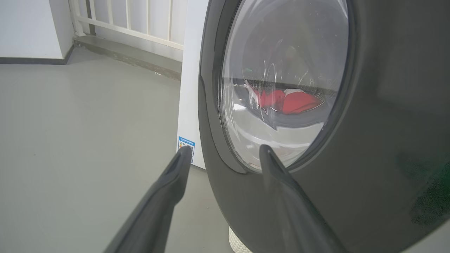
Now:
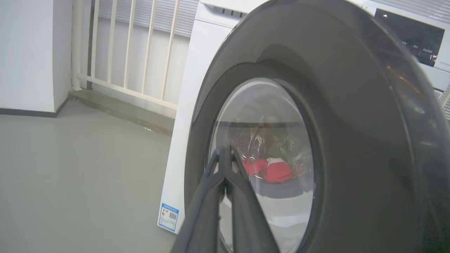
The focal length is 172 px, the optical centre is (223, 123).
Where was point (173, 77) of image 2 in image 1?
[178, 13]
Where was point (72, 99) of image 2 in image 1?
[78, 46]
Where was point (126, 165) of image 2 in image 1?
[140, 107]
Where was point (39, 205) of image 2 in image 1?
[66, 141]
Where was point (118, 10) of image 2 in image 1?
out of view
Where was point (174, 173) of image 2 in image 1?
[187, 107]
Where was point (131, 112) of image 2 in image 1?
[138, 56]
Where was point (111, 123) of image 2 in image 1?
[121, 69]
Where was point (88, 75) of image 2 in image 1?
[89, 17]
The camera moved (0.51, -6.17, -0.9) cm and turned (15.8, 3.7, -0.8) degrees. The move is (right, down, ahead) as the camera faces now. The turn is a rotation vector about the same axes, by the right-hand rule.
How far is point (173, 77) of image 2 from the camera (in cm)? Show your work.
Same point in image 1: (178, 13)
Lens distortion: small
Without the rotation = (178, 13) rotated by (-15.8, -3.7, 0.8) degrees = (173, 69)
Shift in y = 69 − 77 = -8 px, too small to triangulate
Depth by eye ≈ 109.2 cm
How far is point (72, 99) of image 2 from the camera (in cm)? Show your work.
Same point in image 1: (78, 46)
Lens distortion: too large to triangulate
Depth by eye ≈ 134.1 cm
